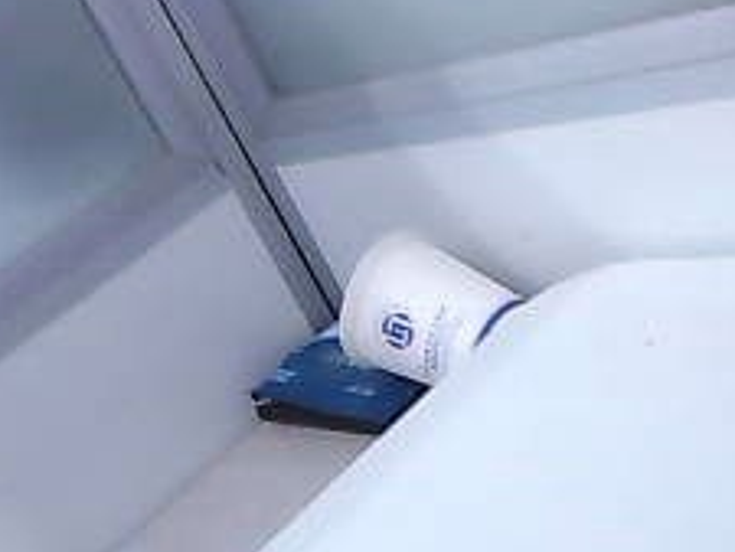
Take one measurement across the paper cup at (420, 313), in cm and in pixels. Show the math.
True size ≈ 6.3 cm
Edge pixels: (389, 369), (452, 259)
Size in pixels = √((452 − 389)² + (369 − 259)²) = 127 px
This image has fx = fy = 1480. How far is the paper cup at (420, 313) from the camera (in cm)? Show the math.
Depth = focal length × true size / size in pixels = 1480 × 6.3 / 127 = 73.4 cm
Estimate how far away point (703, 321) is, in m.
0.601
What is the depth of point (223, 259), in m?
0.841
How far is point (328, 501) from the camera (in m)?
0.622
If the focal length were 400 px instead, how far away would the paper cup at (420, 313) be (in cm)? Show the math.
Depth = focal length × true size / size in pixels = 400 × 6.3 / 127 = 19.8 cm
